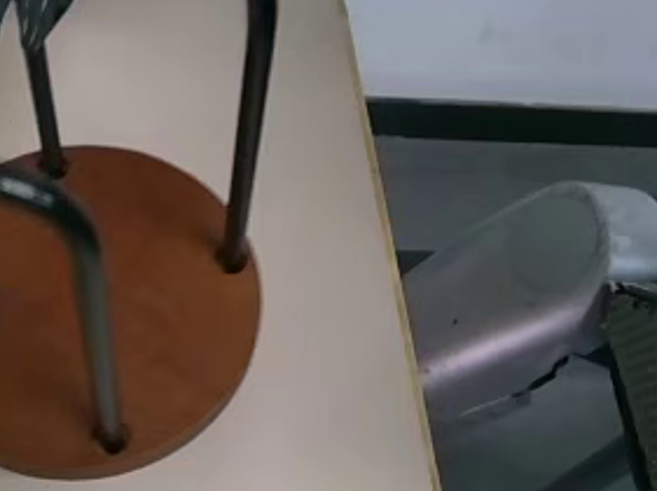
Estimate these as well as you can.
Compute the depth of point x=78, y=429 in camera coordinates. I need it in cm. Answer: 27.8
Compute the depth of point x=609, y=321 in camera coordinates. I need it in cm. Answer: 11.1
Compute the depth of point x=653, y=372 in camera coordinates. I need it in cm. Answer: 10.0
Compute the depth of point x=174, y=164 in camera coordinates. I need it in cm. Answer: 34.7
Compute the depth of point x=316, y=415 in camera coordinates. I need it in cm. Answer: 30.6
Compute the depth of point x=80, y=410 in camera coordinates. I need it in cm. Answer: 28.1
